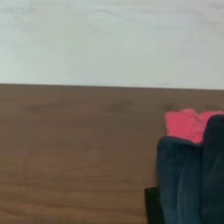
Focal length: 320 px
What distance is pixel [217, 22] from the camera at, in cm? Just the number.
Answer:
55.8
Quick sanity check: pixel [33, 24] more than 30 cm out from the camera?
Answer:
yes
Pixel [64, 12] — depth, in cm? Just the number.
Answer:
54.4
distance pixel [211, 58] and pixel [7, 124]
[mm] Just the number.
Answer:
369
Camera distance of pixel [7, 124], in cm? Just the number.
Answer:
47.3
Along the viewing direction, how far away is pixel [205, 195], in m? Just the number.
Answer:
0.319
